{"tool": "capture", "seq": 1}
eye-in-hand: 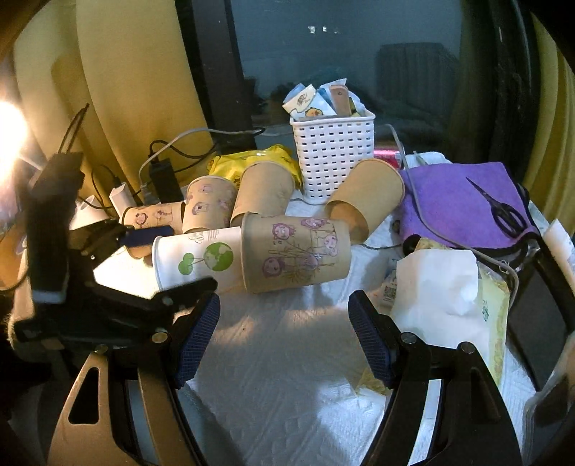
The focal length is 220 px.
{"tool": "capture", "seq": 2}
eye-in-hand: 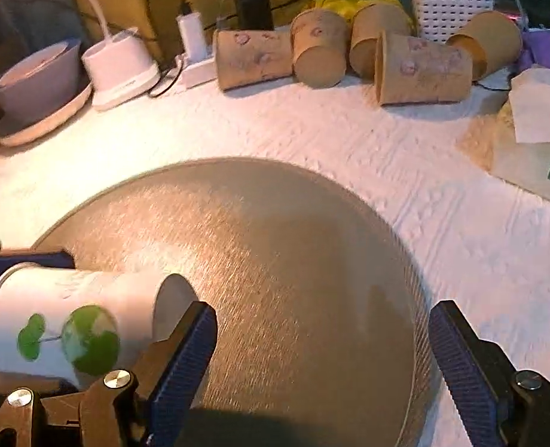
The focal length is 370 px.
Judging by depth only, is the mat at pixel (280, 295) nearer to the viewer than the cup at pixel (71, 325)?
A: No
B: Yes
A: No

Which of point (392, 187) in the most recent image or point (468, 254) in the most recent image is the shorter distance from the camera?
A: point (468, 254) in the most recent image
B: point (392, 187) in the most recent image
A: point (468, 254) in the most recent image

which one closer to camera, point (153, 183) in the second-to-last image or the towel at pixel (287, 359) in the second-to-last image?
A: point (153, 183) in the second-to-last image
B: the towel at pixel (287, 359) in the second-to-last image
B: the towel at pixel (287, 359) in the second-to-last image

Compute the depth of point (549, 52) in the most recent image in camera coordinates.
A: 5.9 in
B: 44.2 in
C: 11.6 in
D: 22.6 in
C: 11.6 in

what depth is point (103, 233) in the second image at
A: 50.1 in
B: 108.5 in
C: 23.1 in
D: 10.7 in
D: 10.7 in

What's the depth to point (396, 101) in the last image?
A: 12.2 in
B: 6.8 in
A: 12.2 in

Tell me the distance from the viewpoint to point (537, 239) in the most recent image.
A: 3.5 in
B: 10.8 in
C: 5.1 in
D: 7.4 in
D: 7.4 in

